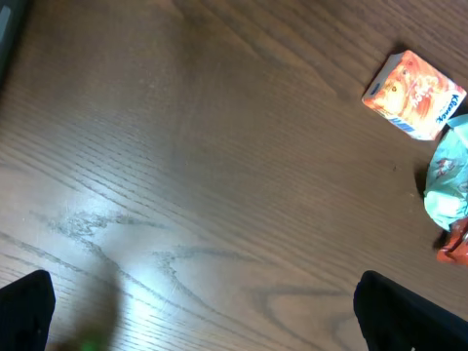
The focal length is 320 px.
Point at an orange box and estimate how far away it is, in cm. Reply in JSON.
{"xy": [413, 96], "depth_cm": 28.3}
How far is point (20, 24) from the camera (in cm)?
26.6
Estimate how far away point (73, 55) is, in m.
0.28
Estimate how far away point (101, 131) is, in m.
0.29
